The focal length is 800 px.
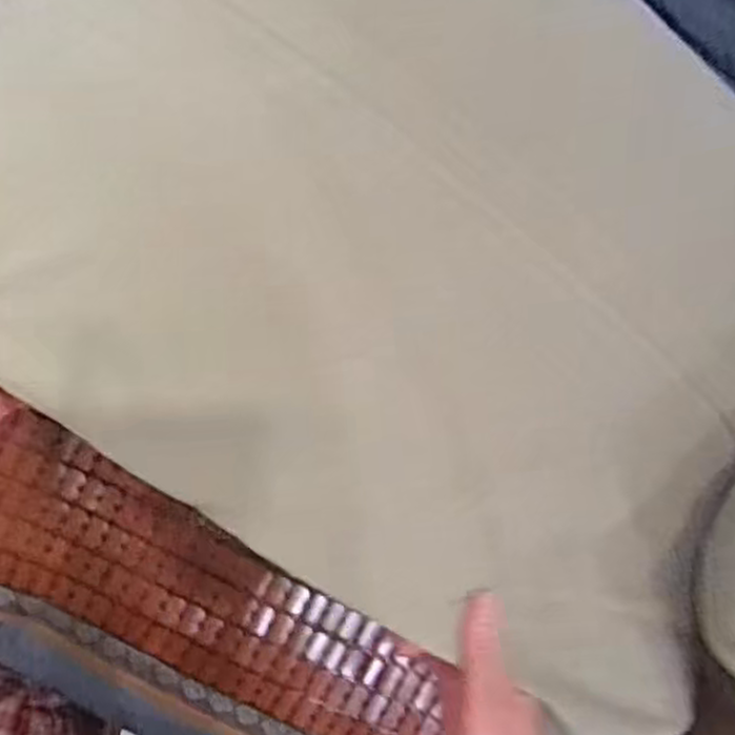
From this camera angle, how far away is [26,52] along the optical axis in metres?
0.443

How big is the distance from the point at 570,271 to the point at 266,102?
0.696 ft

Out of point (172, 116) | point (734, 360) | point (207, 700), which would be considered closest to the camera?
point (172, 116)

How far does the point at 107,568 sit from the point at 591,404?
1.383 feet

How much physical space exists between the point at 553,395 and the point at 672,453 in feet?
0.288

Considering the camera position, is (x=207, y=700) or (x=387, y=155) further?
(x=207, y=700)

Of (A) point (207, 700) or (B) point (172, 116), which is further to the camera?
(A) point (207, 700)

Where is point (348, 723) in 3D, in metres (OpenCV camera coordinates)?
(-0.021, 0.319, 0.726)

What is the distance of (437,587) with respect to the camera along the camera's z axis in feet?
1.516

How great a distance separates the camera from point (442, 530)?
1.517 ft

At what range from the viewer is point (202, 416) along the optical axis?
0.448m

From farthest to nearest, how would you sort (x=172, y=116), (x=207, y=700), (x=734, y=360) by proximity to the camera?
(x=207, y=700), (x=734, y=360), (x=172, y=116)

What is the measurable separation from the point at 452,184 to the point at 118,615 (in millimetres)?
460

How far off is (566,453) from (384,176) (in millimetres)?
192

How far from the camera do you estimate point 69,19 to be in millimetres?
457

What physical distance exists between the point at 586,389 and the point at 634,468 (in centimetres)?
5.4

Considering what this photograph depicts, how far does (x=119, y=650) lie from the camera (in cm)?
68.2

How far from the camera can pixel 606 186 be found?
0.545 m

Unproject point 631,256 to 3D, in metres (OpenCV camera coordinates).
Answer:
(0.161, -0.070, 0.529)

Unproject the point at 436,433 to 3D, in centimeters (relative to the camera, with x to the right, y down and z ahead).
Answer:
(3.6, 3.7, 46.2)

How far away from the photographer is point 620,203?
0.539 meters

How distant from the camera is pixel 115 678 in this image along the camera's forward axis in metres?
0.695
